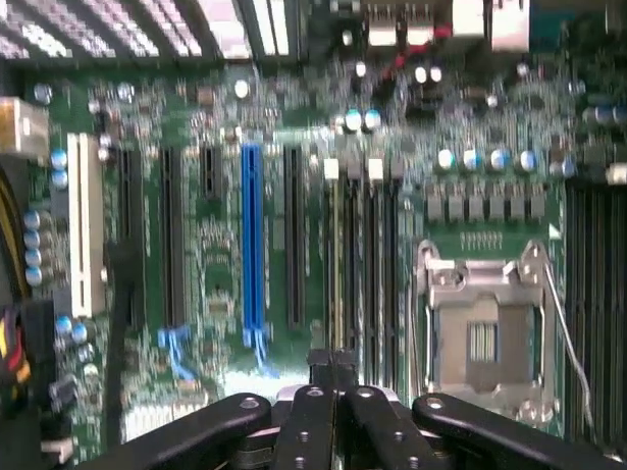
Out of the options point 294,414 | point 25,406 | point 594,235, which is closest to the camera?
point 294,414

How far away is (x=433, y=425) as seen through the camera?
9.5 cm

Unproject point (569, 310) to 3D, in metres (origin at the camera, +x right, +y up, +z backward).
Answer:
(0.133, -0.039, -0.206)

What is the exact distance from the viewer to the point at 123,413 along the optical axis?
20.5 cm

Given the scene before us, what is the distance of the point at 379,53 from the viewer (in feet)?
0.656

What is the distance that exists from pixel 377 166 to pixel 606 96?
131 mm

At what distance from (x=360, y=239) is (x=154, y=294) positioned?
10.9 cm

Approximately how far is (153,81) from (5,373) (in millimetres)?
147

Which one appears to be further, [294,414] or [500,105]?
[500,105]

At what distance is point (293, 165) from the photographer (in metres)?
0.198

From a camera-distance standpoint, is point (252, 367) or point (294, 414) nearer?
point (294, 414)

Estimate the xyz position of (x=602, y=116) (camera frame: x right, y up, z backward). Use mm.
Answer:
(144, 59, -199)

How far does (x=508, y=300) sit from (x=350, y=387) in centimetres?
12.3

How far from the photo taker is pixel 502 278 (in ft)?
0.668

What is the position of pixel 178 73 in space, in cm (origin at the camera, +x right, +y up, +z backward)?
(-6.9, 8.2, -20.4)

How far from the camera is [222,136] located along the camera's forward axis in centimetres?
20.4

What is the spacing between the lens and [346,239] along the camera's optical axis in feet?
0.670

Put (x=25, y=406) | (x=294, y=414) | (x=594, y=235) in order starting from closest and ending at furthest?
(x=294, y=414) < (x=25, y=406) < (x=594, y=235)

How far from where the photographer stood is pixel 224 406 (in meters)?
0.098

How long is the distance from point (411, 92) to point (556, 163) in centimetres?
8.4

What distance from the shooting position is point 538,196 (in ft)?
0.679
